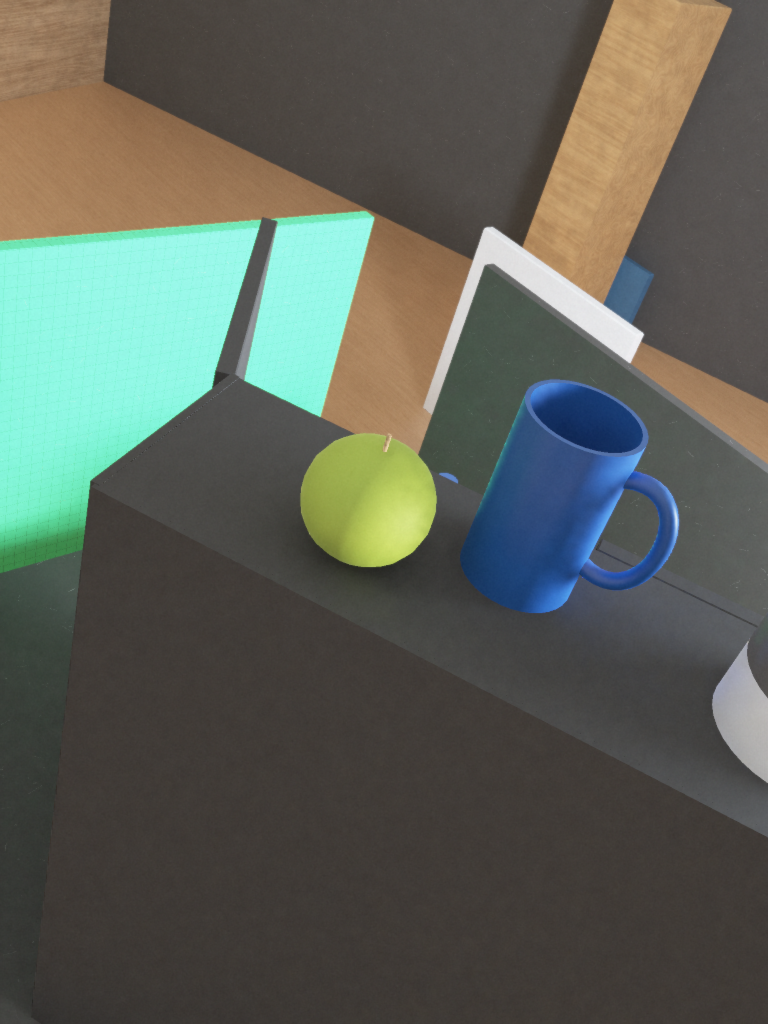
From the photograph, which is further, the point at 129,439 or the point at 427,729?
the point at 129,439

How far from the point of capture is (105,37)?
511.9 cm

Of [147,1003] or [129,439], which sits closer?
[147,1003]

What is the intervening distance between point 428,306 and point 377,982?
12.372 feet

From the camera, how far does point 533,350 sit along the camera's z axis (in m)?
1.561

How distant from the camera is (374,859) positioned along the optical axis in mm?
623

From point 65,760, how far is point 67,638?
0.599m

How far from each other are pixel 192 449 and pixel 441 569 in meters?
0.162

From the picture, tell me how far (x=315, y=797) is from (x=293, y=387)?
112.9 centimetres

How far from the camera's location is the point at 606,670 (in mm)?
556

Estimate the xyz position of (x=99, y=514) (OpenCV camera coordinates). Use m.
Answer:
(-0.156, 0.001, 0.569)

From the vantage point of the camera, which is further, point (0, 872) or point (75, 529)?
point (75, 529)

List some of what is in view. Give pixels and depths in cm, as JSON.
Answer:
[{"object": "mug", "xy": [561, 499], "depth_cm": 52.6}]

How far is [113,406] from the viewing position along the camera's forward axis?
4.779ft

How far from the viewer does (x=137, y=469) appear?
0.582 meters

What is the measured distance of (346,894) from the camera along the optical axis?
2.139 ft

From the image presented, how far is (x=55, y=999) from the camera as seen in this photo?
0.896 meters

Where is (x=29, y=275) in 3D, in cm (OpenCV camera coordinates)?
(-42.3, -28.2, 124.0)
